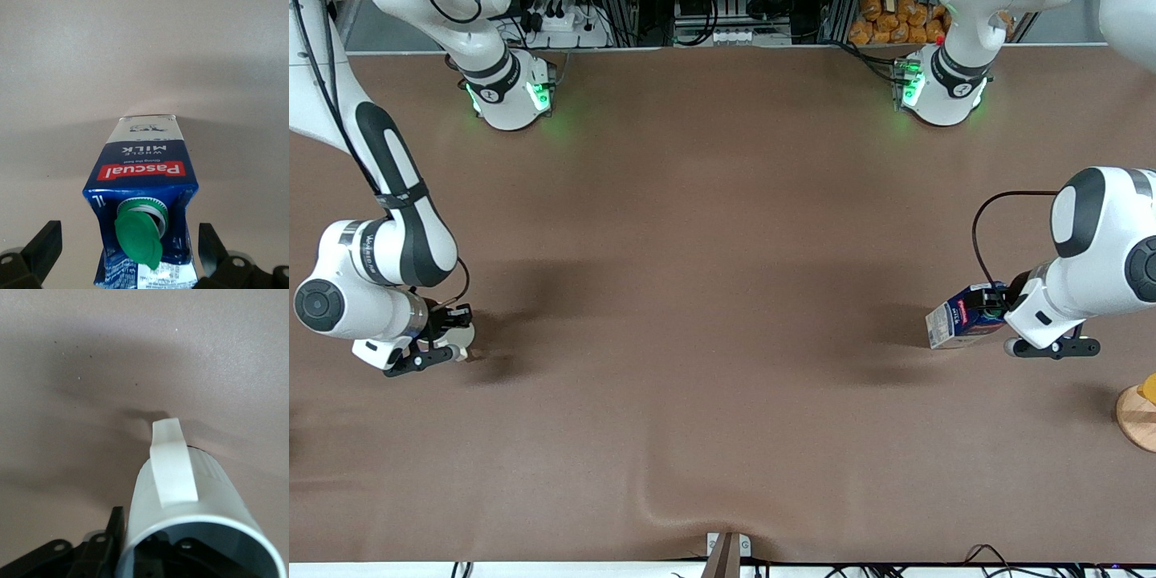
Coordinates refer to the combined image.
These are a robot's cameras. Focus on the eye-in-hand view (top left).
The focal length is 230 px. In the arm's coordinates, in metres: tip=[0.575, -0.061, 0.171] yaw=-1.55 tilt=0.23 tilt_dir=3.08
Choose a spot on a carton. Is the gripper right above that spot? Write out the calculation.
Carton: at (143, 171)
Where the gripper would land: (130, 235)
Error right in the image ≈ 0.010 m
Error up in the image ≈ 0.047 m
Image right, in the arm's axes = (cos(yaw), sin(yaw)) = (cos(-1.55), sin(-1.55)) = (0.021, -1.000)
Image up, in the arm's axes = (-sin(yaw), cos(yaw)) = (1.000, 0.021)
Move = error right × image right + error up × image up = 0.010 × (0.021, -1.000) + 0.047 × (1.000, 0.021) = (0.047, -0.009) m
Target = tip + move = (0.575, -0.061) + (0.047, -0.009) = (0.622, -0.070) m
Length of the move = √(0.047² + (-0.009)²) = 0.048 m
Lined up (within 0.02 m)? 0.048 ≥ 0.02, so no
